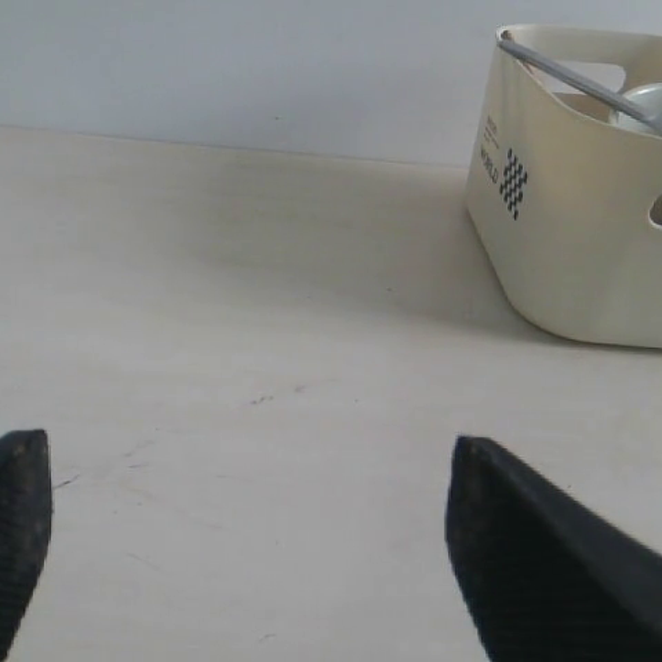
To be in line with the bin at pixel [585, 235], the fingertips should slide 18.9 centimetres right.
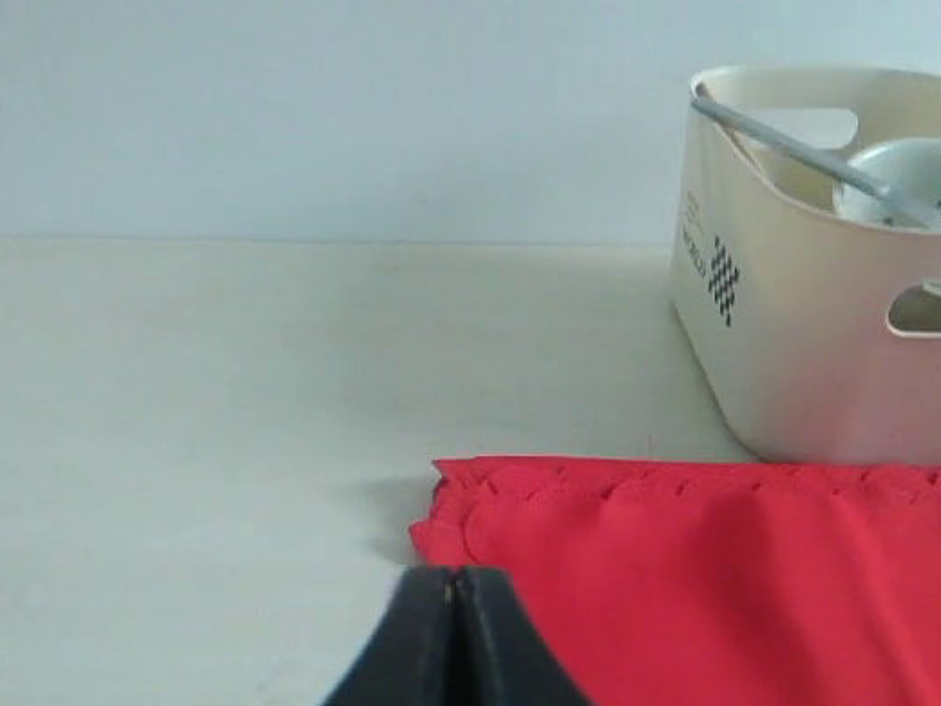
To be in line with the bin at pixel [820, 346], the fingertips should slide 16.6 centimetres right.
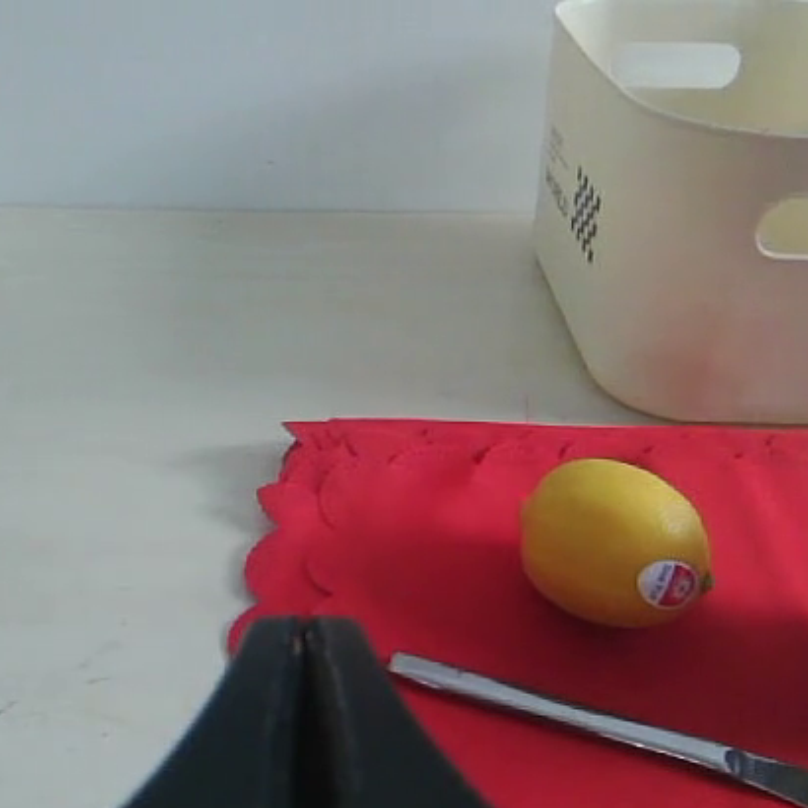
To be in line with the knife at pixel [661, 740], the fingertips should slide 11.1 centimetres right.
